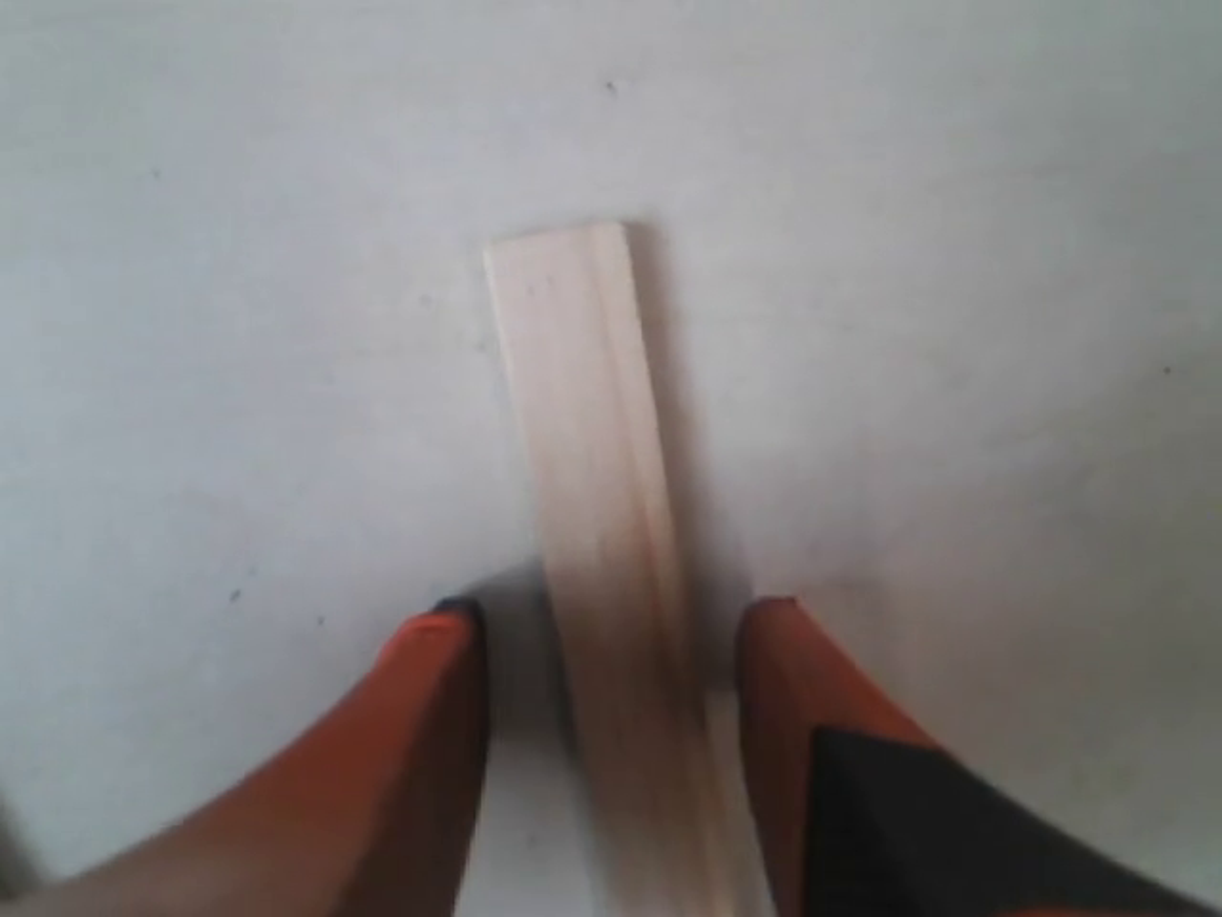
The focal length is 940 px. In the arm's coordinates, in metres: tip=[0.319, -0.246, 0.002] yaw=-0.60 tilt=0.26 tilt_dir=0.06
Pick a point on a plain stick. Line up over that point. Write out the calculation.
Plain stick: at (594, 518)
Spot straight below the gripper: (621, 666)
Offset right in the picture ~ -0.004 m
Offset up in the picture ~ 0.019 m
Picture right, in the arm's axes = (cos(yaw), sin(yaw)) = (cos(-0.60), sin(-0.60)) = (0.825, -0.565)
Picture up, in the arm's axes = (-sin(yaw), cos(yaw)) = (0.565, 0.825)
Move = offset right * picture right + offset up * picture up = -0.004 * (0.825, -0.565) + 0.019 * (0.565, 0.825) = (0.007, 0.018) m
New position = tip + move = (0.319, -0.246) + (0.007, 0.018) = (0.326, -0.228) m
Length of the move = sqrt(0.007**2 + 0.018**2) = 0.019 m
Lined up before moving (within 0.02 m)? 0.019 < 0.02, so yes
